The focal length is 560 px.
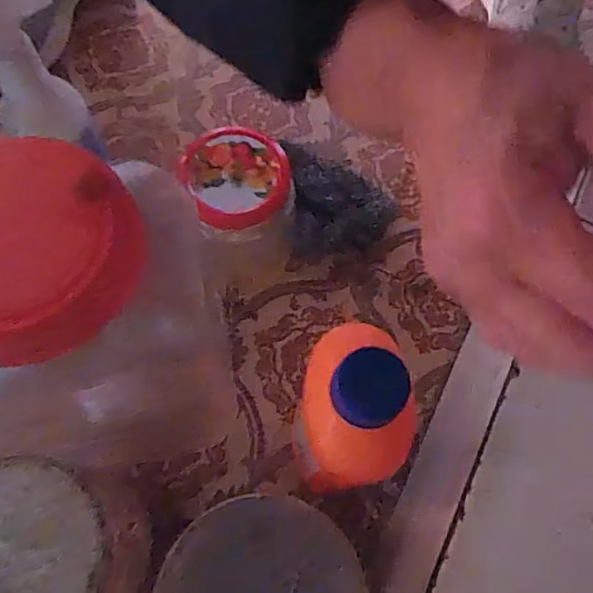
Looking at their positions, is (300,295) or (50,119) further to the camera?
(300,295)

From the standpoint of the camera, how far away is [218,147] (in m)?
0.358

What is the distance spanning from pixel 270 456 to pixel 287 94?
26.5 cm

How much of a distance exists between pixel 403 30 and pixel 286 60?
0.194ft

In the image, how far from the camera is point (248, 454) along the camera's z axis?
407 mm

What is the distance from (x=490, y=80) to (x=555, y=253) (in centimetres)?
5.7

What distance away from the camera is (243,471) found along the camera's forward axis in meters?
0.402

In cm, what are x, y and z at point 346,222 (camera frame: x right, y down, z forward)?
(4.1, -6.0, 45.2)

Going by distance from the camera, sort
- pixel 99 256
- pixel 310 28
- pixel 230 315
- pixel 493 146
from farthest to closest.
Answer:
pixel 230 315
pixel 99 256
pixel 310 28
pixel 493 146

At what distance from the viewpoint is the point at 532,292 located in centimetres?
16.3

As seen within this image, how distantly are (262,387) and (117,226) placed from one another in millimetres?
162

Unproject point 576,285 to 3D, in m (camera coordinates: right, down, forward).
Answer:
(0.078, -0.003, 0.156)

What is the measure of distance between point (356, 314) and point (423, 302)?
0.056 metres

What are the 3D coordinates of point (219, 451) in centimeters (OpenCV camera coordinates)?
(-5.6, 11.2, 40.4)

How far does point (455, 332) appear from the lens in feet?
1.460

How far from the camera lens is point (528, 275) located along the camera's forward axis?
0.525ft

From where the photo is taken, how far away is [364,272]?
0.460 metres

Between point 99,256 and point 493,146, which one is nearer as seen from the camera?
point 493,146

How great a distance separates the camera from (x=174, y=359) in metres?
0.414

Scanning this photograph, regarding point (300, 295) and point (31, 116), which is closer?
point (31, 116)

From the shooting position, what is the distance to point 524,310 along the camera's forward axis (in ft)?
0.554

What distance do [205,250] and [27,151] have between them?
147 mm

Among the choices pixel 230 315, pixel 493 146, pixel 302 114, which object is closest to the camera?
pixel 493 146
